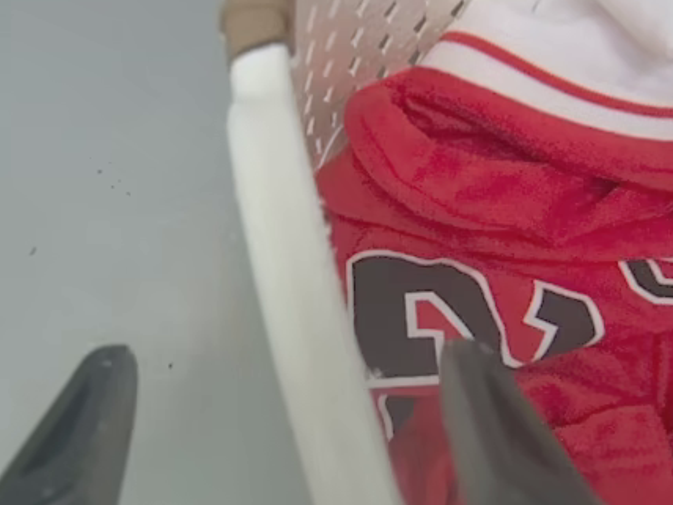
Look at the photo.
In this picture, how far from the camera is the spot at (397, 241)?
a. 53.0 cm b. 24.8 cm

b

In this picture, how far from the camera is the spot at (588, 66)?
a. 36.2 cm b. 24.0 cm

b

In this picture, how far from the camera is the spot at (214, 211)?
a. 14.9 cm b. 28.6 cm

b

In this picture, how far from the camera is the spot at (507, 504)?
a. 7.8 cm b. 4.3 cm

a

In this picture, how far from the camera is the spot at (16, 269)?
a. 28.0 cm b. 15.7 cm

a

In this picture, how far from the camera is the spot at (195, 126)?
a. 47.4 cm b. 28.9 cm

b

